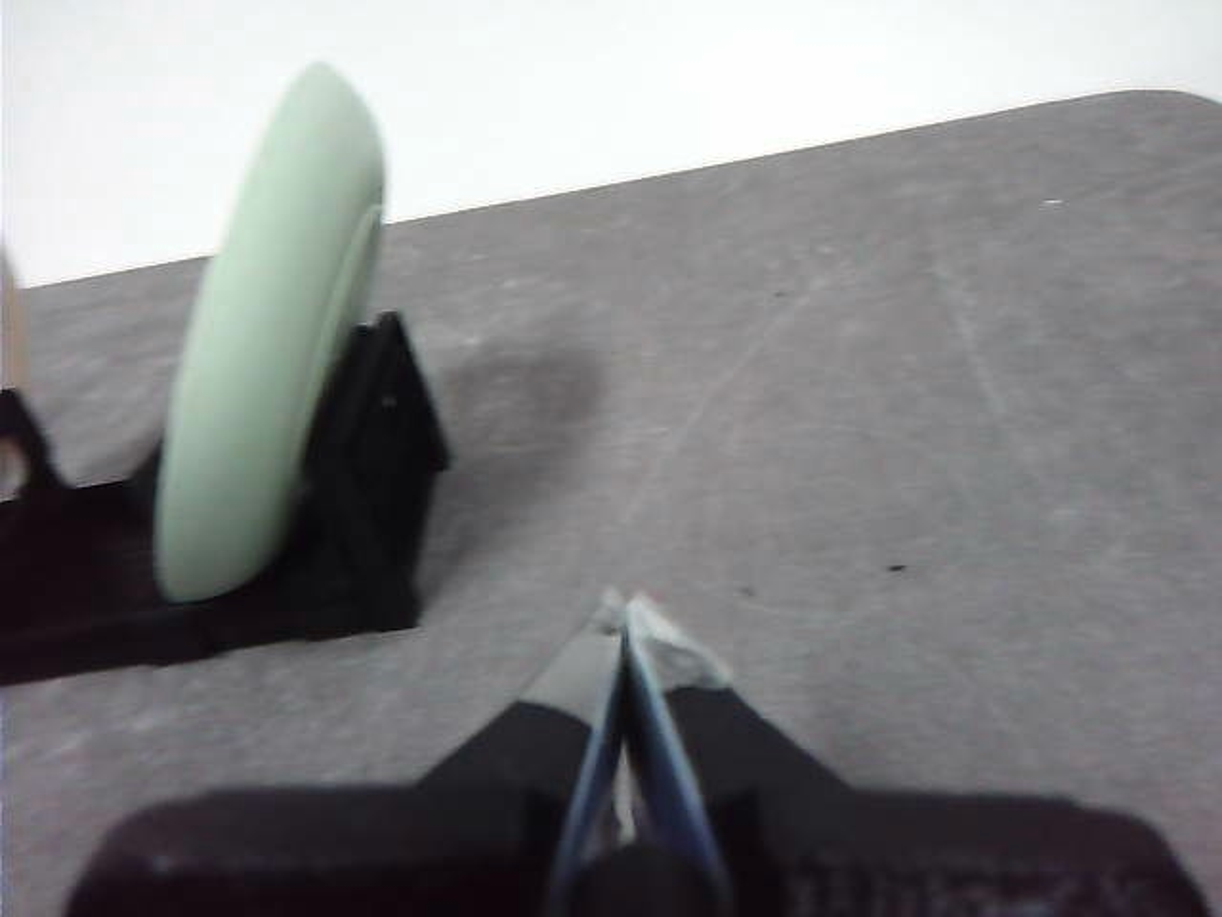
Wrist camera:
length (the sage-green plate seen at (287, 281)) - 17.2 cm.
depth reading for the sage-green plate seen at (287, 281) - 23.5 cm.
